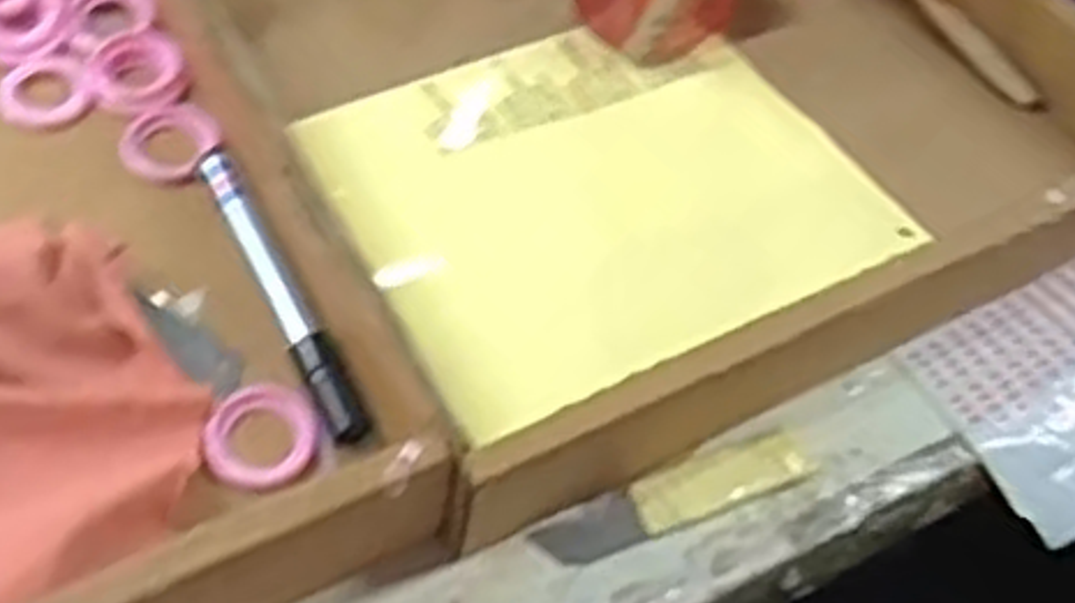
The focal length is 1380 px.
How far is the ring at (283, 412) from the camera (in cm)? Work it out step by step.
Opposite edges: (202, 437), (321, 437)
Real size: about 4.1 cm
Size in the image = 321 - 202 = 119 px
Distance from the camera = focal length * real size / size in the image = 1380 * 4.1 / 119 = 47.5 cm
